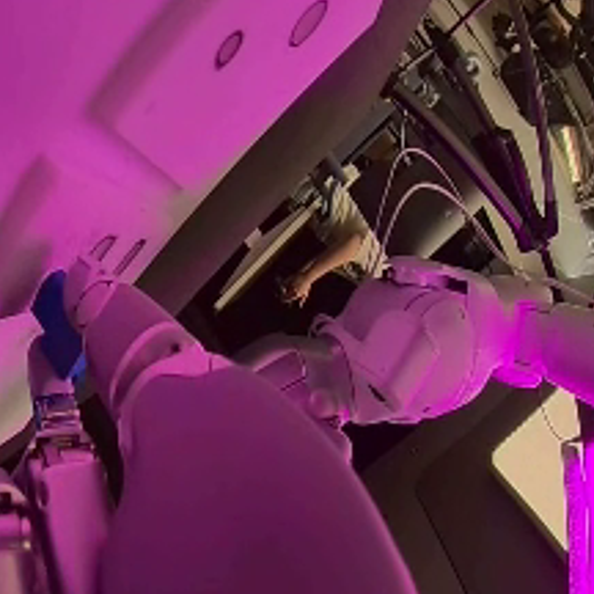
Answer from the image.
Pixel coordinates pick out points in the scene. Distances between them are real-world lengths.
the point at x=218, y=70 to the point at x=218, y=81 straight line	0.7 cm
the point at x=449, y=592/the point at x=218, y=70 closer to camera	The point at x=218, y=70
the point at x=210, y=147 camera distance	17.4 cm
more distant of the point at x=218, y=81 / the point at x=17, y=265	The point at x=218, y=81
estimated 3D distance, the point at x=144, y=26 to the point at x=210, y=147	8.6 cm
